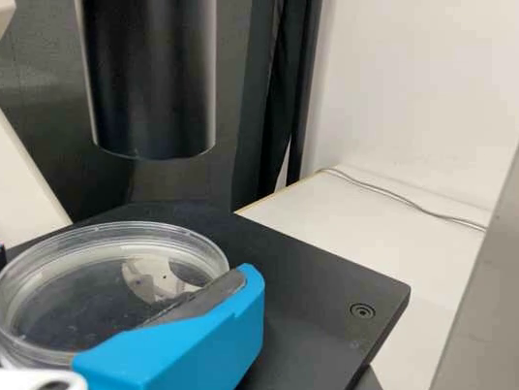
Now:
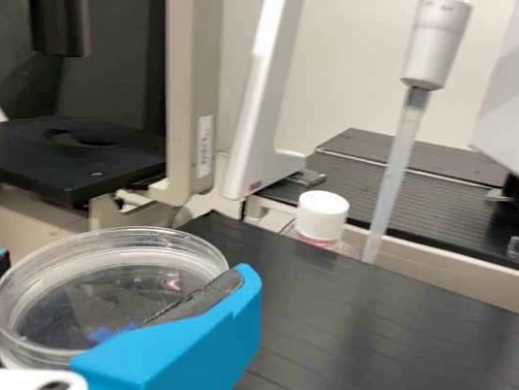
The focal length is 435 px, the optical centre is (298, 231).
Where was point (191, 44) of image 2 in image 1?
out of view
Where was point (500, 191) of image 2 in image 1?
out of view
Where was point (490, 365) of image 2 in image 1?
out of view
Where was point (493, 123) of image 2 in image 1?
out of view
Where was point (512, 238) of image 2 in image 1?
out of view
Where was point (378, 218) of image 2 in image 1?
out of view
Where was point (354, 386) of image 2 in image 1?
out of view
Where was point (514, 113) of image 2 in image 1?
out of view
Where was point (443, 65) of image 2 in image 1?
out of view
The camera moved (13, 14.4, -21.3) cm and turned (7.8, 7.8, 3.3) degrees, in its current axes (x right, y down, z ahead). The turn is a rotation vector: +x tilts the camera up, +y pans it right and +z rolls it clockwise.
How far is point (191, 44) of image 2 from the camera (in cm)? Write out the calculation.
Match in image 1: out of view, so can't triangulate
Depth ≈ 30.5 cm
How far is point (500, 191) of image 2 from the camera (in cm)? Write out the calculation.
Match in image 1: out of view, so can't triangulate
Depth ≈ 55.0 cm
